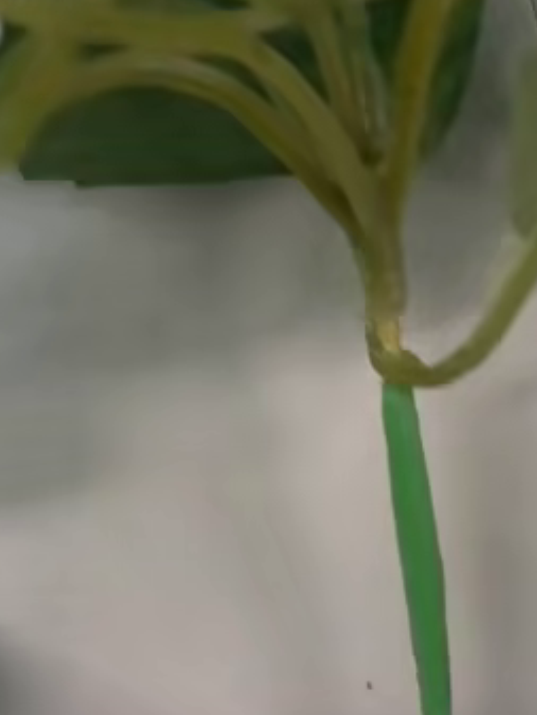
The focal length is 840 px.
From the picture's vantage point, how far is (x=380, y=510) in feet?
0.355

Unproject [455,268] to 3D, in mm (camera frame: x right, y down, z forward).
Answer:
(23, -11, 102)

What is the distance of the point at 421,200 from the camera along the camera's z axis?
0.101 meters

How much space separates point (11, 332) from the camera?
10.7cm

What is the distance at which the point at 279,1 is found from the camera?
0.076 meters

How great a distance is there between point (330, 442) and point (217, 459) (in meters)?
0.014

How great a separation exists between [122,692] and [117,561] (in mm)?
17

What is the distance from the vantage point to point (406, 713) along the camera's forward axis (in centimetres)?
11.2

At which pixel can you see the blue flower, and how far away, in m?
(419, 569), 0.105 m

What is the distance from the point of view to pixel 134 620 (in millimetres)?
112

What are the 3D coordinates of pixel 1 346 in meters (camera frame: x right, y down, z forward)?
(-0.033, -0.002, 0.108)

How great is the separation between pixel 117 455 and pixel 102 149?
38 millimetres

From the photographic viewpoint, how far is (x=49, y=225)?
10.5cm

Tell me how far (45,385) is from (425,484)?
49 millimetres

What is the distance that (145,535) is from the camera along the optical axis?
110mm
